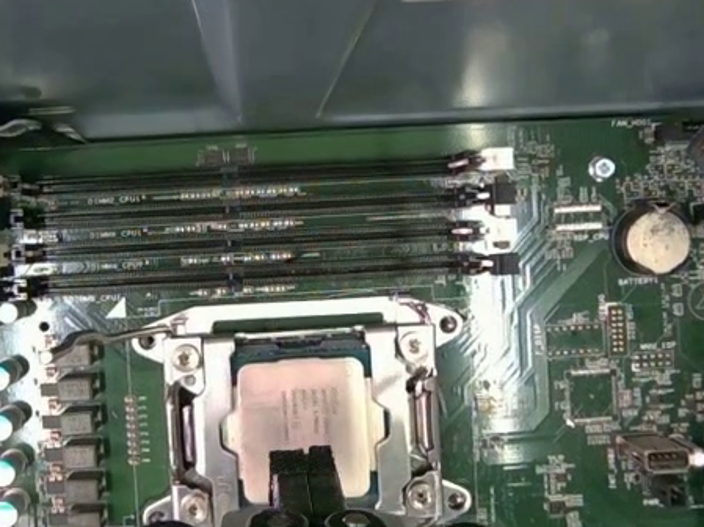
To grasp the round coin battery @ (651, 239), the gripper must open about 0.023 meters.
The distance from the camera to the cpu cover @ (414, 389) is 0.190 meters.
The distance from the camera to the round coin battery @ (651, 239) is 0.191 meters.
